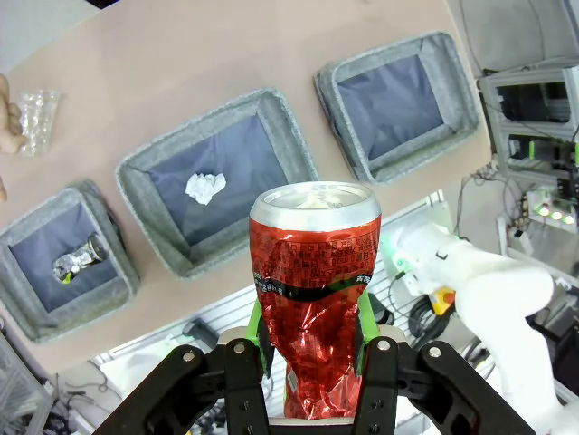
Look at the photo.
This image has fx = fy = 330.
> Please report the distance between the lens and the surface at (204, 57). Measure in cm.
50.0
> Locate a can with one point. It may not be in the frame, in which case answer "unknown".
(312, 263)
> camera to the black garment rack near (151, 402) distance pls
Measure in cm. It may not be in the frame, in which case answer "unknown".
unknown
